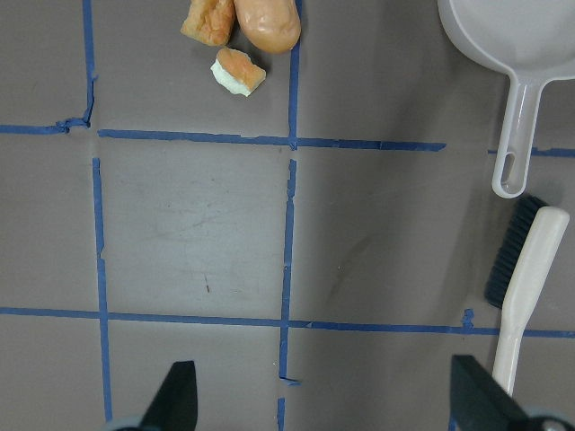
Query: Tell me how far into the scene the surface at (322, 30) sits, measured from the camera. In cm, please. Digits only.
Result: 47.8
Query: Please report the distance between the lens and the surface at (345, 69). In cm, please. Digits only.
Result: 48.7
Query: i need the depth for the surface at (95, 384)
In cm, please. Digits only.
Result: 57.5
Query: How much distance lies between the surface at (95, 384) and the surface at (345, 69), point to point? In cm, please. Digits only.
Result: 53.2
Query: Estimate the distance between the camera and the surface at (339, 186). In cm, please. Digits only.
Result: 51.6
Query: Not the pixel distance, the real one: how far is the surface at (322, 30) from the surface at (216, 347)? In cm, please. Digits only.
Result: 42.2
